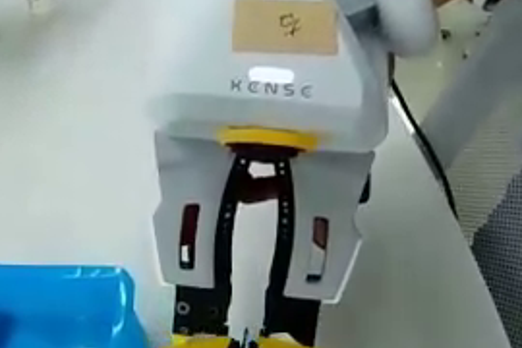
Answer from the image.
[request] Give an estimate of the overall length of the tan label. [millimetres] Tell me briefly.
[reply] It comes to about 25mm.
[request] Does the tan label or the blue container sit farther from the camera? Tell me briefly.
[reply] The blue container lies farther out.
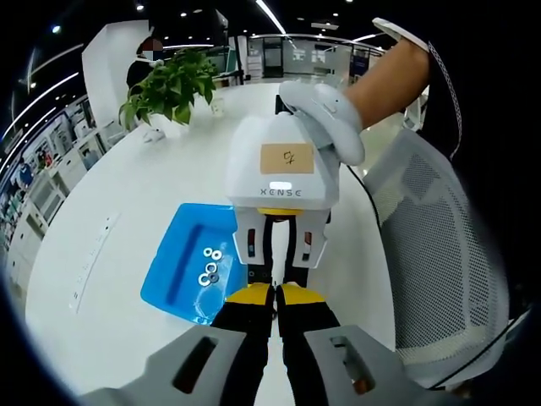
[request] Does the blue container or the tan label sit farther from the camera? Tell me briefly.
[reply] The blue container lies farther out.
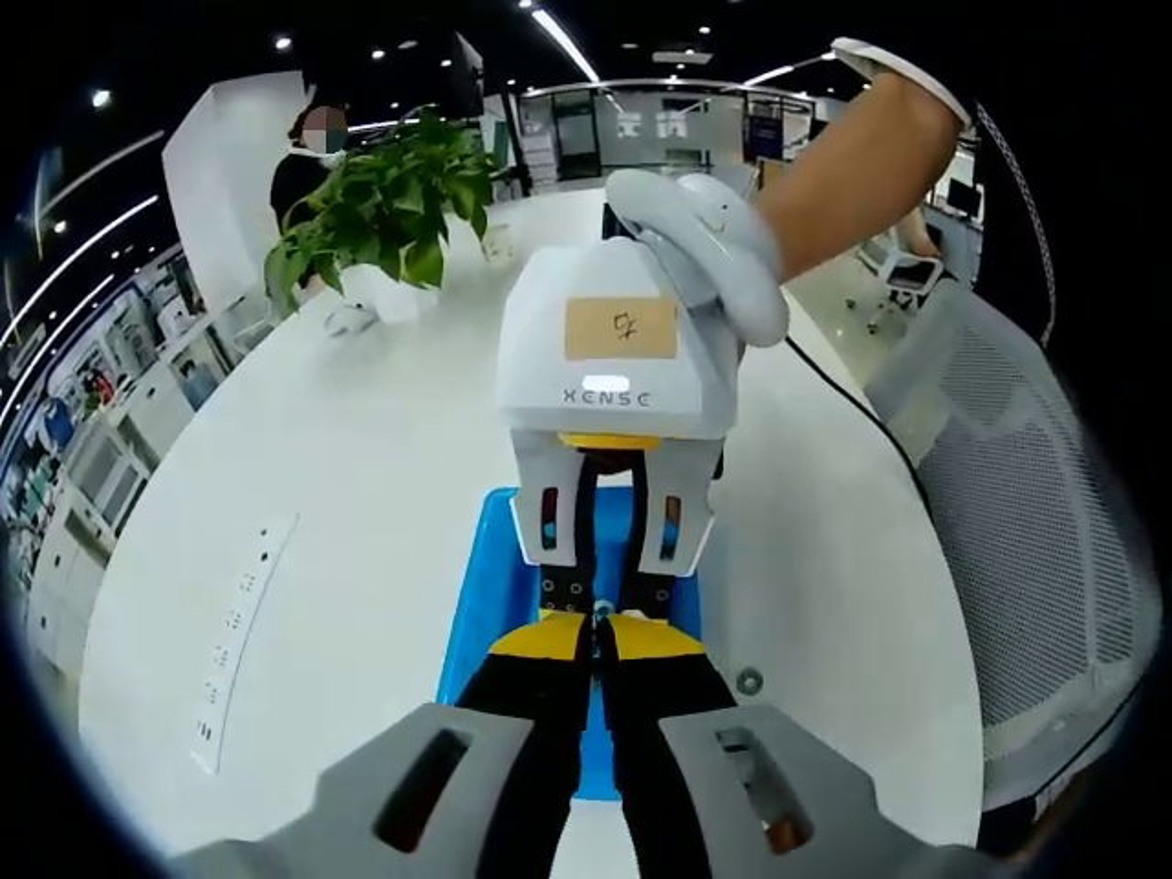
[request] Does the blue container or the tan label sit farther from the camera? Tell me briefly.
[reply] The blue container lies farther out.
